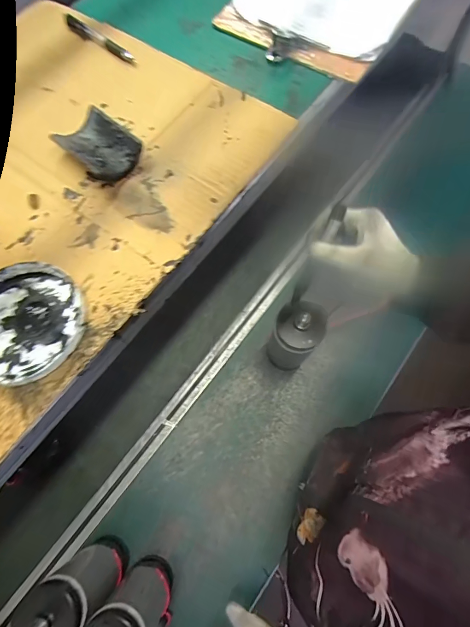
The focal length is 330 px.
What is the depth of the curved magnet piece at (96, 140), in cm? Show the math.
Opposite edges: (50, 136), (142, 149)
Physical size parallel to the image plane ≈ 10.9 cm
Apparent size = √((142 - 50)² + (149 - 136)²) = 93 px
Depth = focal length × physical size / apparent size = 330 × 10.9 / 93 = 38.7 cm
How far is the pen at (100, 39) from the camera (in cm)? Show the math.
Opposite edges: (65, 18), (135, 63)
Physical size parallel to the image plane ≈ 12.4 cm
Apparent size = √((135 - 65)² + (63 - 18)²) = 83 px
Depth = focal length × physical size / apparent size = 330 × 12.4 / 83 = 49.3 cm
